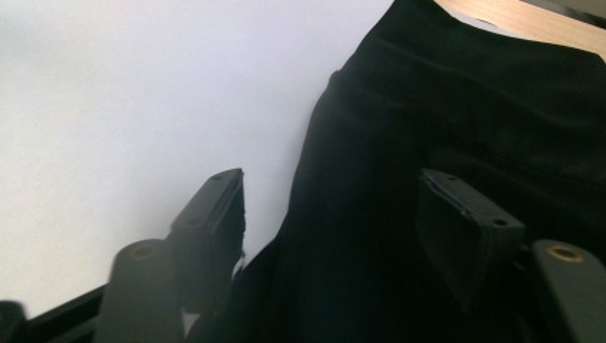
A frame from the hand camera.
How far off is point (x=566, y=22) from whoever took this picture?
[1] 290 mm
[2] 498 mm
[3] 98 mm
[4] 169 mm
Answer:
[1] 290 mm
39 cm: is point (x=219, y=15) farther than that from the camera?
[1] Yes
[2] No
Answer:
[2] No
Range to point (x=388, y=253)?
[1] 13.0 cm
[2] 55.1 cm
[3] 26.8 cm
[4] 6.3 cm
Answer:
[1] 13.0 cm
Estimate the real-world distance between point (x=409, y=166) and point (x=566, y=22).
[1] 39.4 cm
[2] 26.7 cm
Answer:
[2] 26.7 cm
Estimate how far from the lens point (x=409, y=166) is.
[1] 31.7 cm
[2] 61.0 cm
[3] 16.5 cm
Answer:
[3] 16.5 cm
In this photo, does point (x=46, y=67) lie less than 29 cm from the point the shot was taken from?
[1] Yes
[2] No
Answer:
[1] Yes
